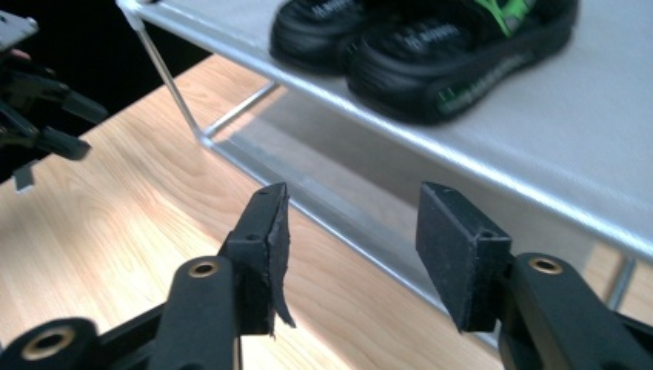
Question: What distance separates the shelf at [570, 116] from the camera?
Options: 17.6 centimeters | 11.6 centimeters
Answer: 17.6 centimeters

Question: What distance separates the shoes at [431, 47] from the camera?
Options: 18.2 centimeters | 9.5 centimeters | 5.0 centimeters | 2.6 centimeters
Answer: 18.2 centimeters

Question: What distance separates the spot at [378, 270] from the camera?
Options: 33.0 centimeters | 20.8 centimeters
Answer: 33.0 centimeters

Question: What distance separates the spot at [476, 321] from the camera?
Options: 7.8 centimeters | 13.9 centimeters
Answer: 7.8 centimeters

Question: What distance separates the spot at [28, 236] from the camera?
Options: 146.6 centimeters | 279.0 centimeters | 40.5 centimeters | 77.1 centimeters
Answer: 40.5 centimeters

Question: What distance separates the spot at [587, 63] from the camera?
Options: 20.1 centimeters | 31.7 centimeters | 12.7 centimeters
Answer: 20.1 centimeters

